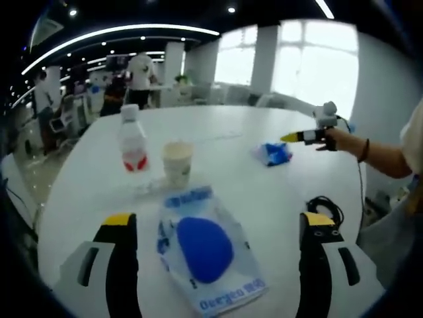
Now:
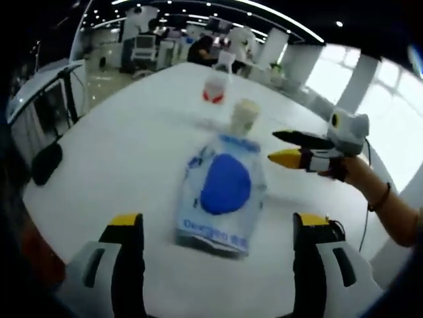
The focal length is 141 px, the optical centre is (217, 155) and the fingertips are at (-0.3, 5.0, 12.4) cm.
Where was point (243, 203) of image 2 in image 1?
[232, 254]
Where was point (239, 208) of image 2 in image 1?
[232, 260]
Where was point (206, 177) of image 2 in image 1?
[184, 254]
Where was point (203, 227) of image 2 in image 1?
[219, 299]
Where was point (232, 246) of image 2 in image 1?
[250, 294]
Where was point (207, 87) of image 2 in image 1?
[126, 157]
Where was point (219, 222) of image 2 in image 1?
[226, 284]
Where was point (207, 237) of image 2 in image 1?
[228, 304]
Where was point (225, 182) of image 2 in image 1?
[202, 248]
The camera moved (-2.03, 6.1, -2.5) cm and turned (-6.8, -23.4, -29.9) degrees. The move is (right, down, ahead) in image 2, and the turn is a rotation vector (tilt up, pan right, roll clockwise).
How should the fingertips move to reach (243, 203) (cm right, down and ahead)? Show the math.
In image 1: (232, 254)
Lens distortion: too large to triangulate
Estimated depth ≈ 20.1 cm
Right of the camera ≈ 4.0 cm
Down from the camera ≈ 7.3 cm
From the fingertips = (right, down, depth) − fingertips = (4.0, 7.3, 20.1) − (-0.3, 5.0, 12.4) = (4.3, 2.3, 7.7) cm
Between the fingers? no
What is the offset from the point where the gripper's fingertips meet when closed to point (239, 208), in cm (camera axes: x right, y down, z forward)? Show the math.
In image 1: (232, 260)
Lens distortion: too large to triangulate
Estimated depth ≈ 19.5 cm
Right of the camera ≈ 3.3 cm
Down from the camera ≈ 7.8 cm
From the fingertips = (right, down, depth) − fingertips = (3.3, 7.8, 19.5) − (-0.3, 5.0, 12.4) = (3.6, 2.8, 7.1) cm
Between the fingers? no
